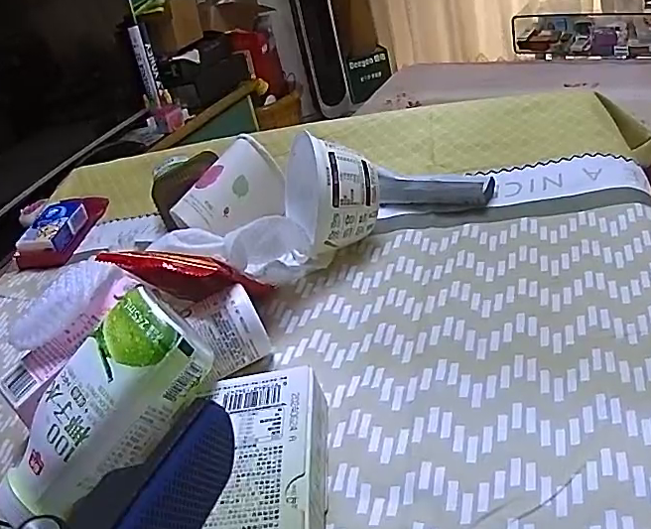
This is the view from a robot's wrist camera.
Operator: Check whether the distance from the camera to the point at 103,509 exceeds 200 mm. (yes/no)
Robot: No.
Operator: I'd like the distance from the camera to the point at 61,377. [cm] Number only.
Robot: 29.1
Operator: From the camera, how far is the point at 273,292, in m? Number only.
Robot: 0.427
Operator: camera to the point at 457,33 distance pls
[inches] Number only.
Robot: 110.1
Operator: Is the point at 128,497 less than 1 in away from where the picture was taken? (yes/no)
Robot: No.
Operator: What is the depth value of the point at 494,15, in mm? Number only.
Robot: 2679
